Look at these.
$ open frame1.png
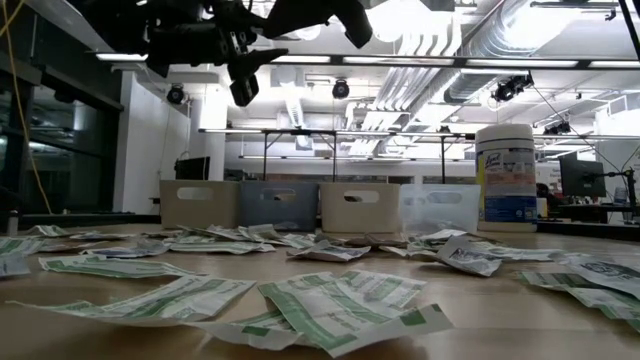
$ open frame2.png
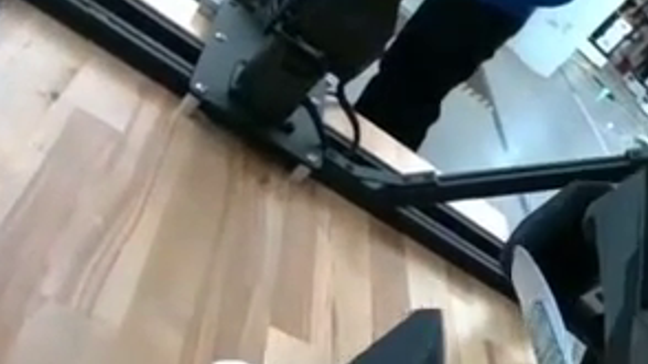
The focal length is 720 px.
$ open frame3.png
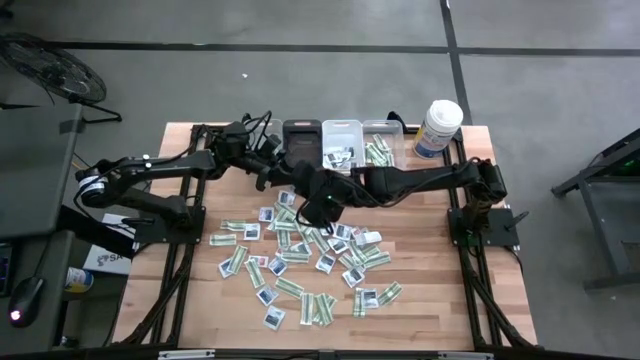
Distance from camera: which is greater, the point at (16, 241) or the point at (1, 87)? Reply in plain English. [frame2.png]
The more distant is the point at (1, 87).
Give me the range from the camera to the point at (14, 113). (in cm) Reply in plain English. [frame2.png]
49.0 cm, roughly.
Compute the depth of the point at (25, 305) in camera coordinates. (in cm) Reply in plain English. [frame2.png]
Roughly 39.2 cm.
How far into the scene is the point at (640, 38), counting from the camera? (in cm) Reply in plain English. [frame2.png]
About 467.1 cm from the camera.
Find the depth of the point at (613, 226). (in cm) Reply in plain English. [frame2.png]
The point at (613, 226) sits about 14.2 cm away.
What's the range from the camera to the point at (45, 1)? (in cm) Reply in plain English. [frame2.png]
The point at (45, 1) sits about 58.6 cm away.
